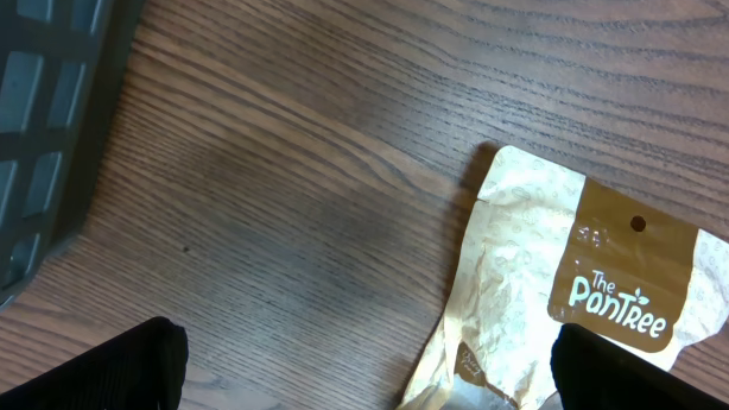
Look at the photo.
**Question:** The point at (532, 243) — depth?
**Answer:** 0.172 m.

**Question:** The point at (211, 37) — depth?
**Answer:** 0.187 m.

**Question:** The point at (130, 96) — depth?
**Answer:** 0.194 m.

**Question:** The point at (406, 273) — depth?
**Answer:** 0.210 m.

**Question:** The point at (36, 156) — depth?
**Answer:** 0.138 m.

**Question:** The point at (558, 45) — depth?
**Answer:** 0.184 m.

